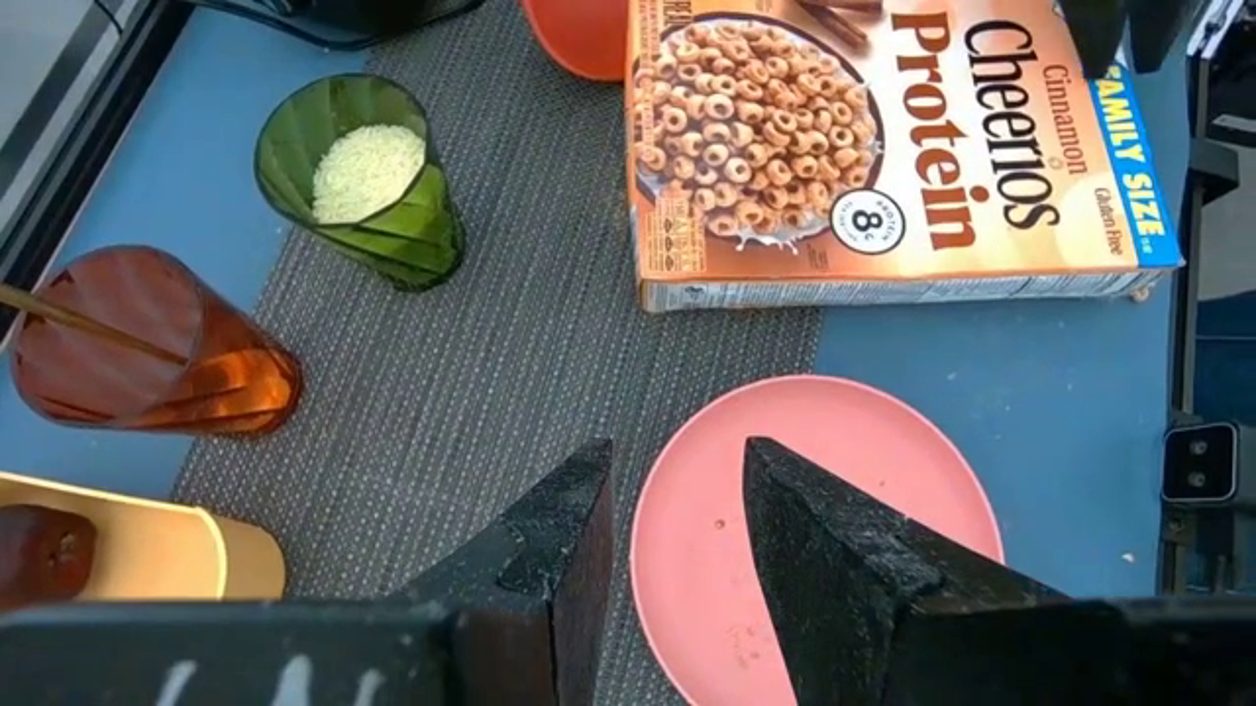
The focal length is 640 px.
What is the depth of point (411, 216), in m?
0.321
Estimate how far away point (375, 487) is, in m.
0.375
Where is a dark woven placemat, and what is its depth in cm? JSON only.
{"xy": [468, 375], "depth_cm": 39.3}
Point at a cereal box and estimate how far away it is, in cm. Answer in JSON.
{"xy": [888, 157], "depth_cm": 36.7}
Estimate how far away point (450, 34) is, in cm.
46.2
